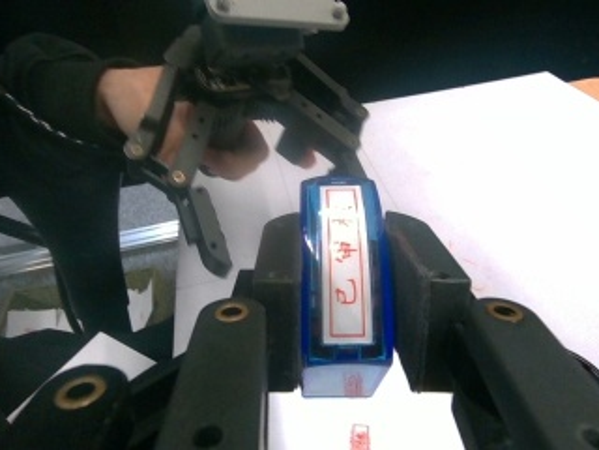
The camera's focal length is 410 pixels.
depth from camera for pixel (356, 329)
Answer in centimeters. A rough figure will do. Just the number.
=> 8
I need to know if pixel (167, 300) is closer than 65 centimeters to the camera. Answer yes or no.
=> No.
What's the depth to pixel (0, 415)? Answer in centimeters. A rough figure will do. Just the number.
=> 25
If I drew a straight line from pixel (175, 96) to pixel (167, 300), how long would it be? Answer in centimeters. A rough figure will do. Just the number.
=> 102
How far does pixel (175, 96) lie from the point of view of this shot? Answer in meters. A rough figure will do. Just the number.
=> 0.22
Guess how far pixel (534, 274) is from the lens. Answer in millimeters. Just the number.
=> 301
